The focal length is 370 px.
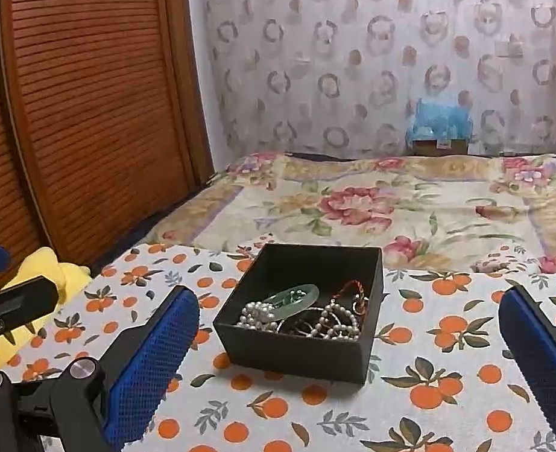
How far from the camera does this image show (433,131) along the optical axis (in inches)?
74.13

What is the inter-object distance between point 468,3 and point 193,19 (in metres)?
1.695

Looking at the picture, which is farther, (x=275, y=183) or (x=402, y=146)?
(x=402, y=146)

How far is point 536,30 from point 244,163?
1.700 metres

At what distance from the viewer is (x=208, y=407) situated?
0.986 feet

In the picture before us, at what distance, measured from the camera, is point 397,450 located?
230 millimetres

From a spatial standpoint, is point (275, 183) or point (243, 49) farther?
point (243, 49)

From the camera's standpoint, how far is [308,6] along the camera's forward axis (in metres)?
1.890

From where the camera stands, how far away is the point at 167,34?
1.271m

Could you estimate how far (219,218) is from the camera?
1.200m

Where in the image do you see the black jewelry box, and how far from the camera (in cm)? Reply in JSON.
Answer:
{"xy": [304, 321], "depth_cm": 35.0}

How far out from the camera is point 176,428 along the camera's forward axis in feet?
0.929

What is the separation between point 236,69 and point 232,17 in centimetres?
34.3

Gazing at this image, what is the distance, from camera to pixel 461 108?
1.827 metres

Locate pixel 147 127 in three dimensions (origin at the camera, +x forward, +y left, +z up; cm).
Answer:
(126.7, 48.6, 34.0)

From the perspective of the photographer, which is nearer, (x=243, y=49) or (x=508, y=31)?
(x=508, y=31)

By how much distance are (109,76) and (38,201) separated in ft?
1.528

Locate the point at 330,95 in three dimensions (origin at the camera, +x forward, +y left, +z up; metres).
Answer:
(2.111, -0.298, 0.775)
